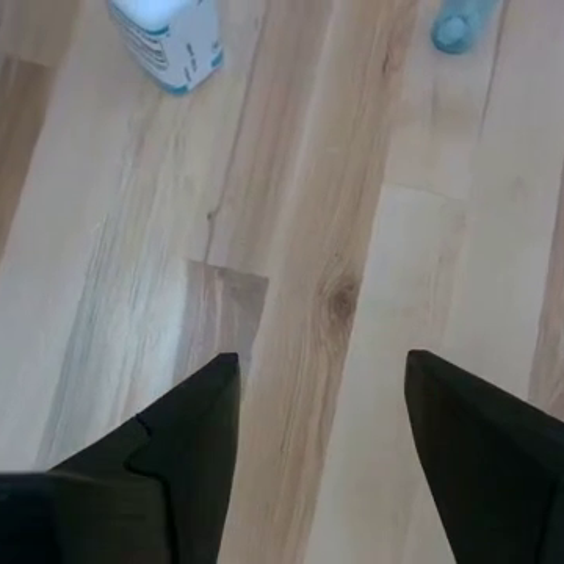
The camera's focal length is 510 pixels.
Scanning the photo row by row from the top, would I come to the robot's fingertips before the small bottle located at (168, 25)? no
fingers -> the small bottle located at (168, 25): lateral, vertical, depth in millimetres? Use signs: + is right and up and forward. [-55, 85, 134]
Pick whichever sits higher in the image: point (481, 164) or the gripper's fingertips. point (481, 164)
